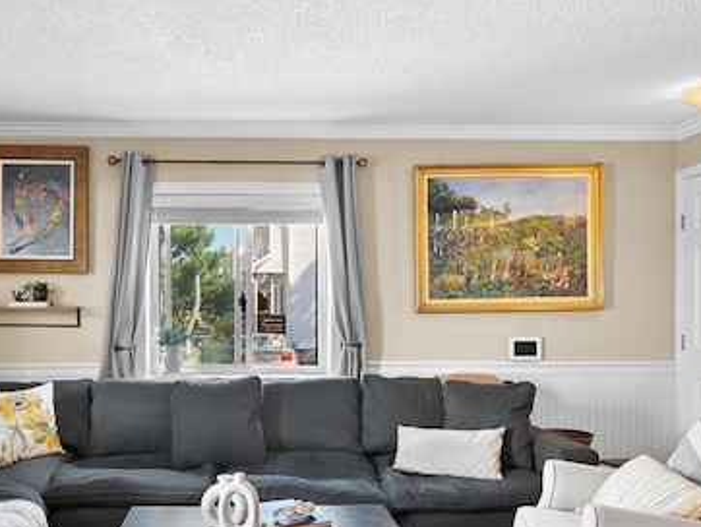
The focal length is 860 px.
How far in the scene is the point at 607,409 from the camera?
18.7 ft

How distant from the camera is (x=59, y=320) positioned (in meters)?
5.31

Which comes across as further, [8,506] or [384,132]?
[384,132]

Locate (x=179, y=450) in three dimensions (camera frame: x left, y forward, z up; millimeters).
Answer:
(901, 4406, -984)

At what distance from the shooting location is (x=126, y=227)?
529 centimetres

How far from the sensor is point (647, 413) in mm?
5738

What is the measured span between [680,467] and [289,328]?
9.42 ft

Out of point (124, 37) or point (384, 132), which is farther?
point (384, 132)

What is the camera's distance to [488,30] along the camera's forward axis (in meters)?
3.75

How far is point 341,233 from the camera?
5477 millimetres

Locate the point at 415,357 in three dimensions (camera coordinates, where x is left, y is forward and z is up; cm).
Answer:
(-41, 561, -61)

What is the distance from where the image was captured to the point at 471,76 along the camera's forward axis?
4.47 metres

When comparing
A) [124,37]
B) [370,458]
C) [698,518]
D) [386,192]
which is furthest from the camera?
[386,192]

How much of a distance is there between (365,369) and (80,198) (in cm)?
210

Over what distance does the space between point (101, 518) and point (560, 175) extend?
359cm

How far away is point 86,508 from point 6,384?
1.30m

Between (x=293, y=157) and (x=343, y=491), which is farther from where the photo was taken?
(x=293, y=157)

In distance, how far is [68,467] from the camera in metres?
4.18

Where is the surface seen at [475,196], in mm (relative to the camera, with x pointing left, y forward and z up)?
(-790, 5659, 421)

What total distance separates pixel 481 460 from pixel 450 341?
1404mm

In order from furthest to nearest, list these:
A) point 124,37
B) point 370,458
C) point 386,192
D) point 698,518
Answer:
point 386,192
point 370,458
point 124,37
point 698,518

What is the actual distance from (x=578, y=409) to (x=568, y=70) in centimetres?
233

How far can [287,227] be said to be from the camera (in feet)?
18.6
